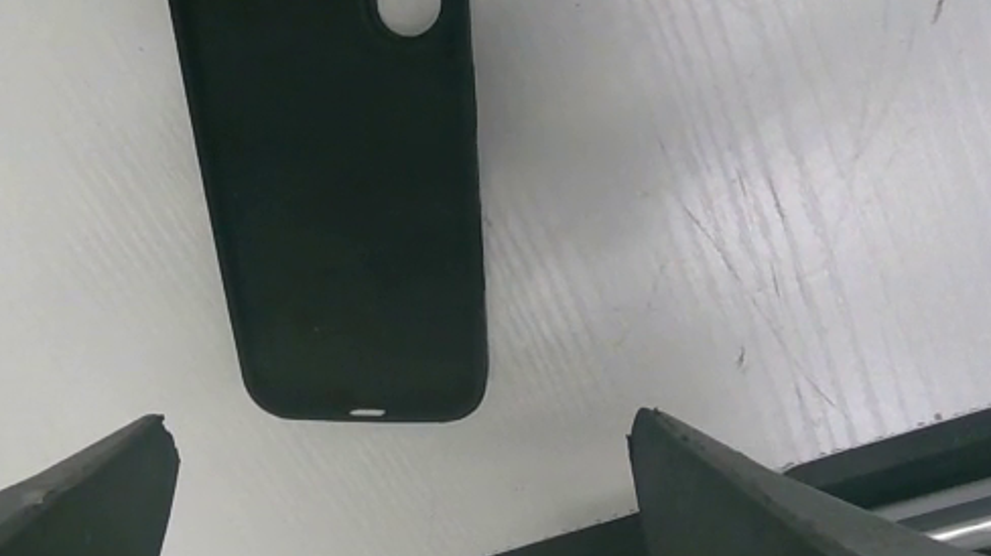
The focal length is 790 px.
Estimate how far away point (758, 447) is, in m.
0.235
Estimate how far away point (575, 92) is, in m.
0.201
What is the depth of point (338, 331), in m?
0.236
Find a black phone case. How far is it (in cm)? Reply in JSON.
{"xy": [332, 120], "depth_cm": 20.9}
